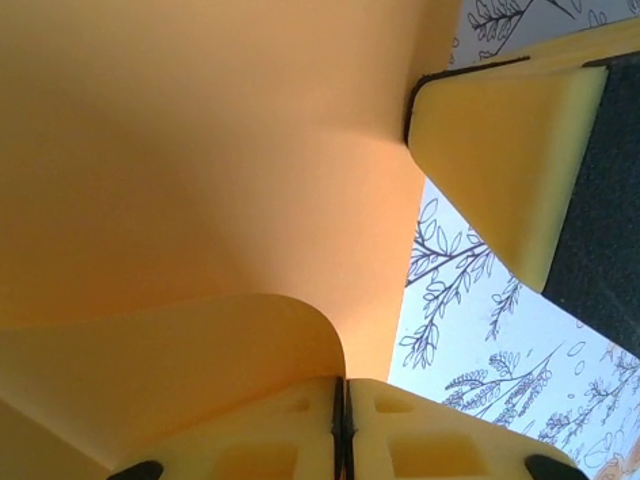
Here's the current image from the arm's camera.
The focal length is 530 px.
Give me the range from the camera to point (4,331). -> 7.2 centimetres
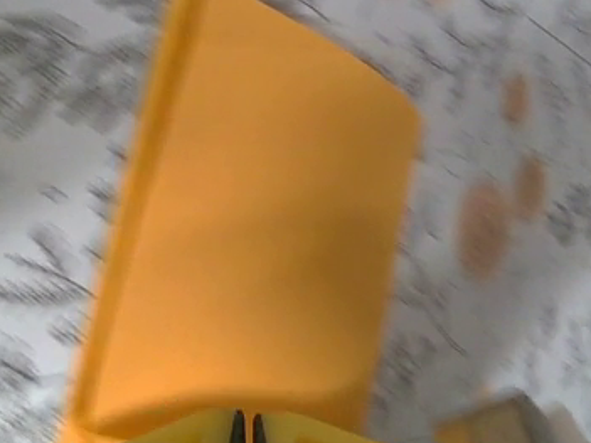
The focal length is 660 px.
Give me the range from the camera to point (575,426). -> 13.6 centimetres
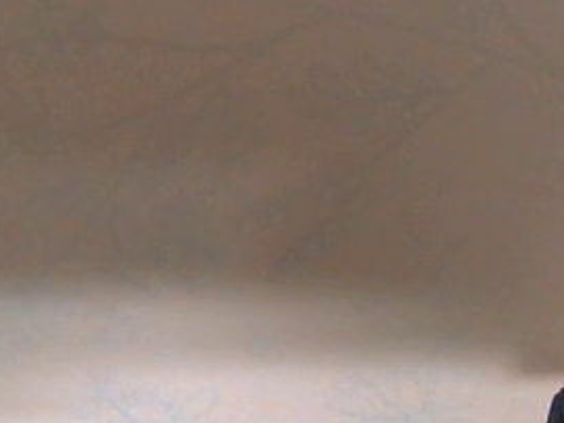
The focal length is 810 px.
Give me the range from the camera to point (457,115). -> 9.7 centimetres
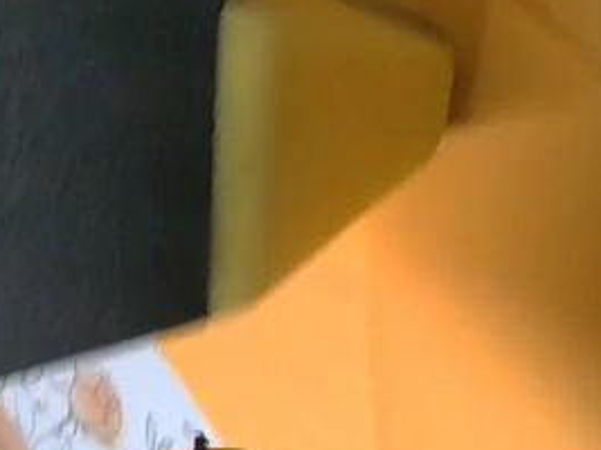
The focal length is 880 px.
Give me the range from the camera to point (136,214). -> 8.8 centimetres
